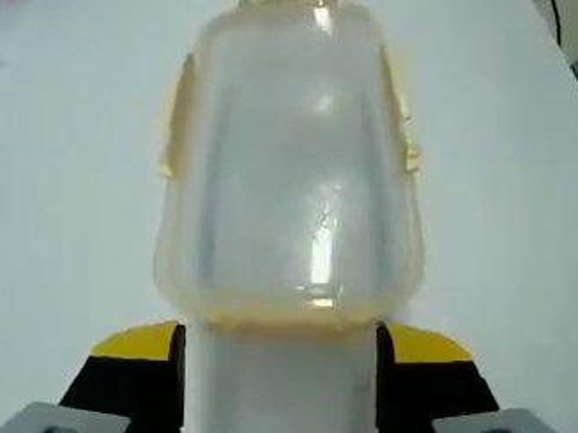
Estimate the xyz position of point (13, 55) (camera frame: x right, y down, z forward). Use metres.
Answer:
(-0.328, -0.174, 0.322)

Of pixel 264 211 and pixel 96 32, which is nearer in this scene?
pixel 264 211

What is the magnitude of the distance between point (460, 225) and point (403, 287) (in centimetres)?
5.4

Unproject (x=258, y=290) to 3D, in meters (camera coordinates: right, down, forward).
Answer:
(-0.017, 0.043, 0.212)

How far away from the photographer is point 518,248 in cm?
20.7

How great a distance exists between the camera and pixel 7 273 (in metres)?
0.23

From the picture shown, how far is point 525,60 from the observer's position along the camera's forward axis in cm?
25.9

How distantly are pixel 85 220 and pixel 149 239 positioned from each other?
2.18 inches

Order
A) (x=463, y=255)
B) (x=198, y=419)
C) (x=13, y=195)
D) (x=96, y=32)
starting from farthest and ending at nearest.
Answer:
(x=96, y=32)
(x=13, y=195)
(x=463, y=255)
(x=198, y=419)

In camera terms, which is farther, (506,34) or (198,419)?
(506,34)

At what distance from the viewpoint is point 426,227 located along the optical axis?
218 mm

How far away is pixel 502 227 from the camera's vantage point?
21.3 cm

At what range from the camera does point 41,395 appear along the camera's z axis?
0.19m

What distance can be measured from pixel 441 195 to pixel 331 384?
5.21 inches

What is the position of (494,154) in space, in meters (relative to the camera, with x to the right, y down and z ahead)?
(0.144, -0.038, 0.231)

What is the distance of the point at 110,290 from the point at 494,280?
9.38 inches

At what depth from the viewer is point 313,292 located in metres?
0.21

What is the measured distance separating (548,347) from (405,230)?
0.411ft

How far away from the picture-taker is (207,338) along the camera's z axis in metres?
0.20

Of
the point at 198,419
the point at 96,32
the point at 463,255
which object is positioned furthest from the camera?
the point at 96,32

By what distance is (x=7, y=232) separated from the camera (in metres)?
0.24

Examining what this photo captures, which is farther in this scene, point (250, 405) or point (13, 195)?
point (13, 195)
